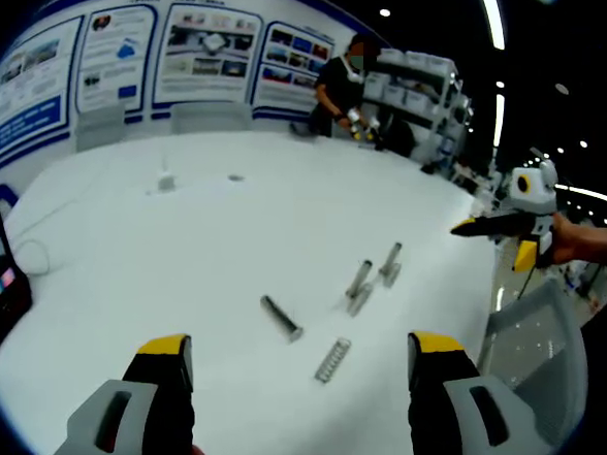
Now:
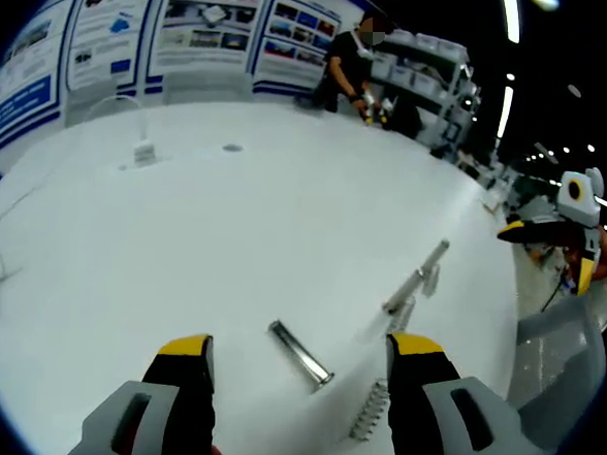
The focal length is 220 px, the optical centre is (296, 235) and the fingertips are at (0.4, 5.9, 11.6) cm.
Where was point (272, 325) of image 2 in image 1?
[262, 298]
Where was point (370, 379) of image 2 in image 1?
[332, 338]
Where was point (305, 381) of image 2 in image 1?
[283, 334]
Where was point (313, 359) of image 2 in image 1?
[291, 320]
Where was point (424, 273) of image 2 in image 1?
[386, 269]
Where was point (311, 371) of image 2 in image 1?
[288, 325]
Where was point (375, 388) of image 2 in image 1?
[337, 346]
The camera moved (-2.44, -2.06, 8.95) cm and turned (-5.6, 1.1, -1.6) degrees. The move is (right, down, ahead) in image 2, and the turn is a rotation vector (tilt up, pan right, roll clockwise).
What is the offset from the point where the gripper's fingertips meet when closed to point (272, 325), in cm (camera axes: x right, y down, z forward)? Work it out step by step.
In image 1: (262, 298)
Lens distortion: small
With the camera's turn undone = (262, 298) rotated by (5.6, -1.1, 1.6) degrees = (257, 274)
Shift in y = 274 - 325 = -51 px
Pixels from centre = 274 - 235 = 39 px
Depth = (focal length * move down - pixels from centre * move ahead) / shift = (220 * (-2.06) - 39 * 8.95) / (-51) = (-453.2 - 349.05) / (-51) = -802.25 / (-51) = 15.7 cm
Right of the camera: about -1.9 cm
Down from the camera: about 6.9 cm
Offset = (right, down, depth) - fingertips = (-1.9, 6.9, 15.7) - (0.4, 5.9, 11.6) = (-2.3, 1.0, 4.1) cm
Would the fingertips close on that exact spot? no
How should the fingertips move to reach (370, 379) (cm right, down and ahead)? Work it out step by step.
In image 1: (332, 338)
Lens distortion: too large to triangulate
Estimated depth: about 13.6 cm
Right of the camera: about 5.7 cm
Down from the camera: about 11.1 cm
Offset = (right, down, depth) - fingertips = (5.7, 11.1, 13.6) - (0.4, 5.9, 11.6) = (5.3, 5.2, 2.0) cm
Would the fingertips close on that exact spot? no
